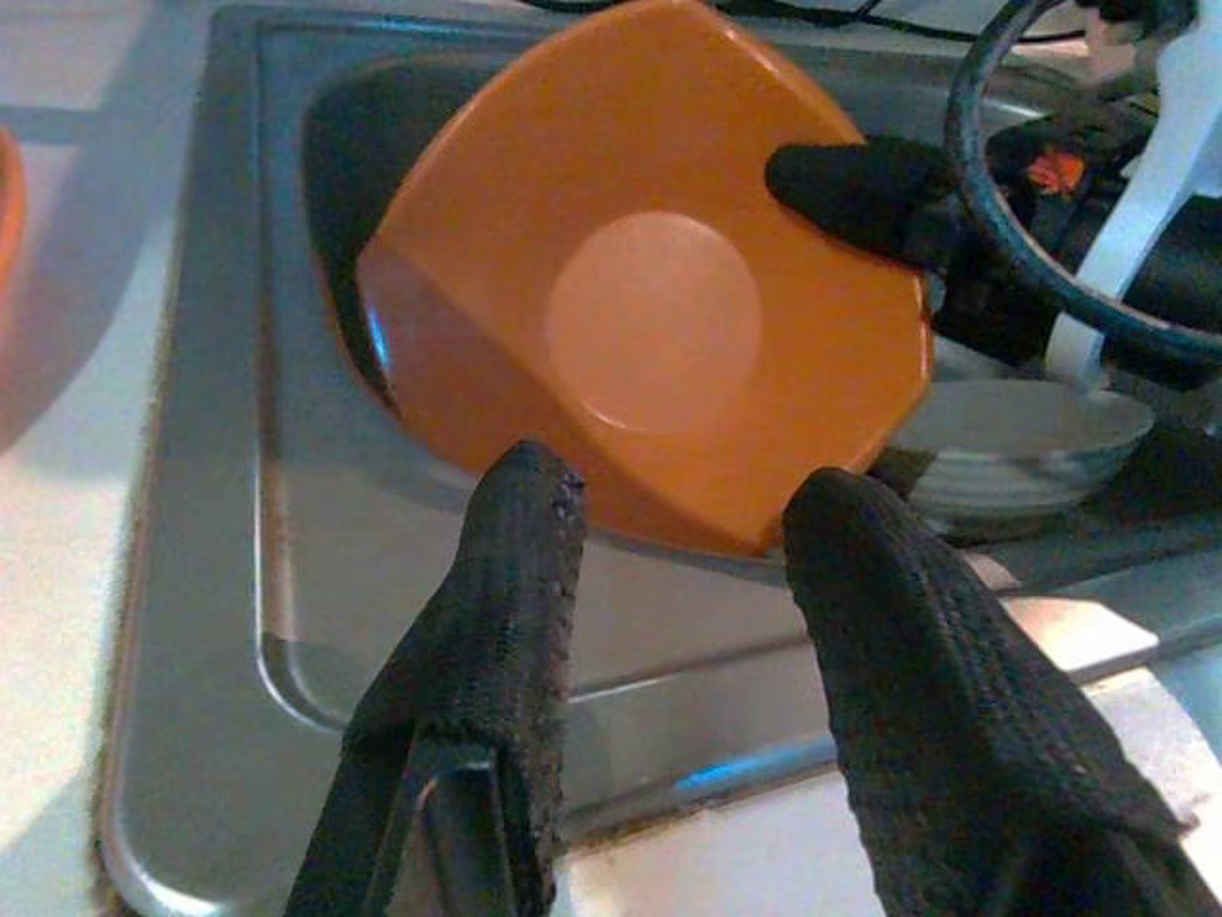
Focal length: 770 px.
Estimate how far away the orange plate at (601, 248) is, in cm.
24.1
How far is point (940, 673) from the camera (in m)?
0.065
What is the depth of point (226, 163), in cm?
23.5
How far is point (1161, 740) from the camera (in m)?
0.132
